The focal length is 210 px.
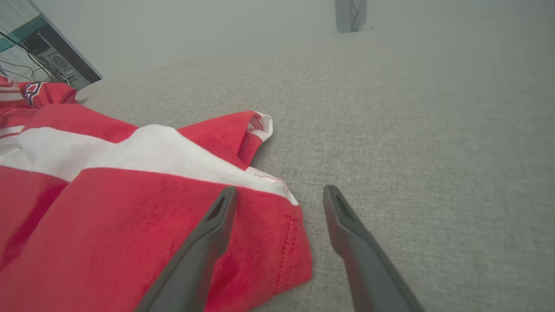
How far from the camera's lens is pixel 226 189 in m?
0.10

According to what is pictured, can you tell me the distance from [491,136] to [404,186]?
0.212 feet

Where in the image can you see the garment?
[108, 225]

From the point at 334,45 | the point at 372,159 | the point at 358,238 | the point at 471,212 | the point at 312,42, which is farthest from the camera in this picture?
the point at 312,42

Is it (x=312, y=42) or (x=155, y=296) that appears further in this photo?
(x=312, y=42)

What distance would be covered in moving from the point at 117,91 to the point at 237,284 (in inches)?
15.76

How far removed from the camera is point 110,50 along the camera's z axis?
730mm

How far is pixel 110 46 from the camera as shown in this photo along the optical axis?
0.72m

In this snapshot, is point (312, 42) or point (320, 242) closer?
point (320, 242)

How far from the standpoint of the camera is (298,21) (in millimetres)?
527

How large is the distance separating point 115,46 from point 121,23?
0.11m

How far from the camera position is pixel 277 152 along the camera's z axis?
16.1 centimetres

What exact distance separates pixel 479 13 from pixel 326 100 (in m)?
0.53

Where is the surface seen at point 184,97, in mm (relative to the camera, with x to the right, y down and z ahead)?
(-110, -90, 251)

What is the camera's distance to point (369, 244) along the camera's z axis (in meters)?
0.07

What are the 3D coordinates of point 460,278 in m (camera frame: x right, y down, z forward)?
(0.081, 0.047, 0.091)

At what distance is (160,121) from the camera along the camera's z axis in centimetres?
23.2

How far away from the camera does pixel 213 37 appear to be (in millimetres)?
615
